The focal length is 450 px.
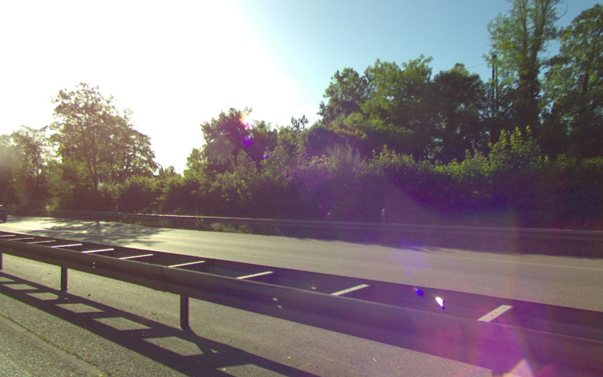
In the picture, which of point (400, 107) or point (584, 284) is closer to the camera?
point (584, 284)

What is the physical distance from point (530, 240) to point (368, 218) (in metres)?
7.61

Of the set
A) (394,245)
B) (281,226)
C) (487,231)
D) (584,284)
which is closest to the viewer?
(584,284)

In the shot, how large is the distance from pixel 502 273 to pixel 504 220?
759cm

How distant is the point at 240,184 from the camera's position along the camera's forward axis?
1135 inches

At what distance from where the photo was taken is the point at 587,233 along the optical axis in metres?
13.9

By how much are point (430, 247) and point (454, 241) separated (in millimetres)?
1112

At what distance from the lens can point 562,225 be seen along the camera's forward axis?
52.4 ft

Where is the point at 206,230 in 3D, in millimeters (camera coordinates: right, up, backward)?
(-5535, -2379, -26489)

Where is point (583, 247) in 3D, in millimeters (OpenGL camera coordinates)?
(8718, -1750, -13949)

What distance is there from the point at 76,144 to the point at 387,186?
118ft

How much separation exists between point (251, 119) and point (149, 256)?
37302 millimetres

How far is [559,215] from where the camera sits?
16.2 metres

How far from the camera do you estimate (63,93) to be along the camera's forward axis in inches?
1779

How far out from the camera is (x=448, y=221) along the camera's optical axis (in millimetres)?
18321

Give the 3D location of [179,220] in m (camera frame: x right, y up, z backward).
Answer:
(-7.79, -1.99, -28.94)

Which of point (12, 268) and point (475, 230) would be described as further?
point (475, 230)

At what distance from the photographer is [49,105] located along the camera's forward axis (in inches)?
1770

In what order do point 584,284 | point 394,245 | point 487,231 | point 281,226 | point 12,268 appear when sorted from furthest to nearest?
point 281,226
point 394,245
point 487,231
point 12,268
point 584,284

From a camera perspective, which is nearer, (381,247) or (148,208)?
(381,247)

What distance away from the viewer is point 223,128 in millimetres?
48333

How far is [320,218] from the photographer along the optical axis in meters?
23.3

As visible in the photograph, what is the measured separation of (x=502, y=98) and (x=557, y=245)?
91.4 ft
